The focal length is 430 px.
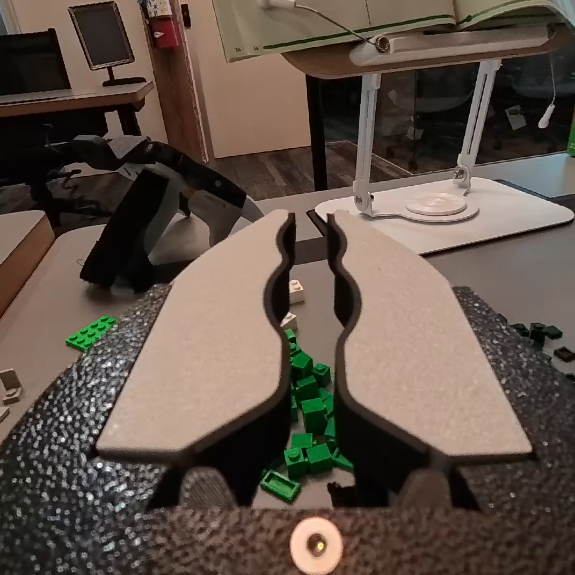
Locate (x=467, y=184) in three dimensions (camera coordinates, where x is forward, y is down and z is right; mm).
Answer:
(471, -120, 206)

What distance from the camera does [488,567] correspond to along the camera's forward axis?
1.97 inches

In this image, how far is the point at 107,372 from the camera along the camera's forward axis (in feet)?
0.258

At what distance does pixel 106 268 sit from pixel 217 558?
322 mm

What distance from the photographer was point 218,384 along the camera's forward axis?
0.076 m

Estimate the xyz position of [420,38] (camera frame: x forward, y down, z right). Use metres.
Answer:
(0.309, -0.193, 0.102)

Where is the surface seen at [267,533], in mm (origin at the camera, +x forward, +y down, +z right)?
(54, 28, -2)

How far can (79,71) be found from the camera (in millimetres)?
3177

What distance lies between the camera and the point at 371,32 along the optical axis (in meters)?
0.297

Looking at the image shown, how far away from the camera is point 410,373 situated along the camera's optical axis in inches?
3.00

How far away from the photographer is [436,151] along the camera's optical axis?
2989 mm

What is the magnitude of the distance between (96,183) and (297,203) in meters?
3.322

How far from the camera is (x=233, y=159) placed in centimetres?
371.8

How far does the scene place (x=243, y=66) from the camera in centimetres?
343.6
